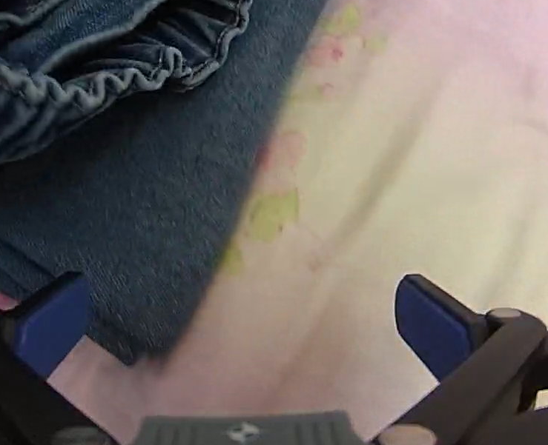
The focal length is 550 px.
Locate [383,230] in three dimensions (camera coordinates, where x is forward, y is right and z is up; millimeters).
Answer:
(213, 43, -4)

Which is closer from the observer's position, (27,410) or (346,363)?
(27,410)

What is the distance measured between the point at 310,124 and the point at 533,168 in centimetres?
9.8

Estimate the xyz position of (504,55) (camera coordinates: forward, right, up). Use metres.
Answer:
(0.229, 0.108, 0.074)

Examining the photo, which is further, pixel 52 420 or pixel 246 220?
pixel 246 220

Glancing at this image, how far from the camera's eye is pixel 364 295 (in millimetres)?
207

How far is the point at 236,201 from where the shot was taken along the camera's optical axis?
0.220 m

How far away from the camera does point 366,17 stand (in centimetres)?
24.0

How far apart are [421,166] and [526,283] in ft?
0.212

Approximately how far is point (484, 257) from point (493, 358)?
0.435 feet

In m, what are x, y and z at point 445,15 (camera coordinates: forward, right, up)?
(0.238, 0.082, 0.096)

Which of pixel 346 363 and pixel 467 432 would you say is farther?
pixel 346 363

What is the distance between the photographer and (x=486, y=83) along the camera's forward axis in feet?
0.743

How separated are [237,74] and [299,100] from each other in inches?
1.18

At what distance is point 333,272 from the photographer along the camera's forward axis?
0.211m

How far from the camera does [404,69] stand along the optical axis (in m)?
0.231

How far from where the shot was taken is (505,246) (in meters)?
0.205

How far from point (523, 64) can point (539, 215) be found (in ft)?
0.238

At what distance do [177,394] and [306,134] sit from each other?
11.7cm

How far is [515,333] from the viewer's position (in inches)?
3.48

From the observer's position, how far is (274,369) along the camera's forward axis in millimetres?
203
